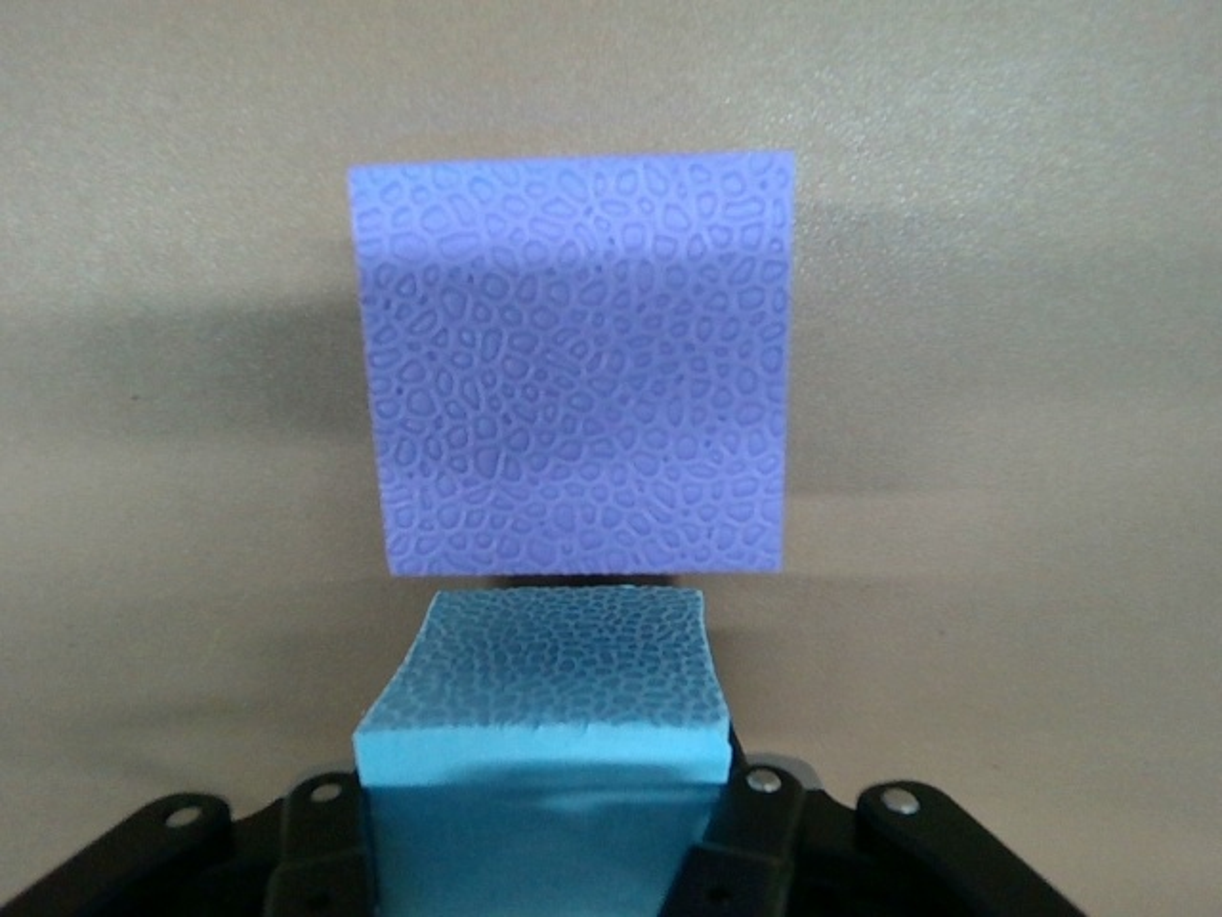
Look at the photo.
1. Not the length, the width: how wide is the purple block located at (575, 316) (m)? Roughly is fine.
Around 0.06 m across.
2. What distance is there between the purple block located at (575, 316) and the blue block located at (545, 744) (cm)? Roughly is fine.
7 cm
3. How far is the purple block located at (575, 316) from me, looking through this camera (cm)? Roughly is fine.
I'd say 10 cm.
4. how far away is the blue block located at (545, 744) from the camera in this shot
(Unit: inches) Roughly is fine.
Close to 5 in.
